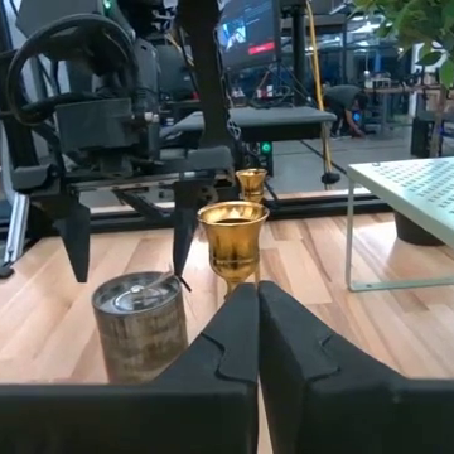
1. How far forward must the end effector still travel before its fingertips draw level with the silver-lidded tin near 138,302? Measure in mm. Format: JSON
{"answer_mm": 196}
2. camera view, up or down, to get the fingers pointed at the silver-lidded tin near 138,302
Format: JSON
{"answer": "down"}
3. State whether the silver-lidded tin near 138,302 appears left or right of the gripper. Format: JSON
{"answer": "left"}
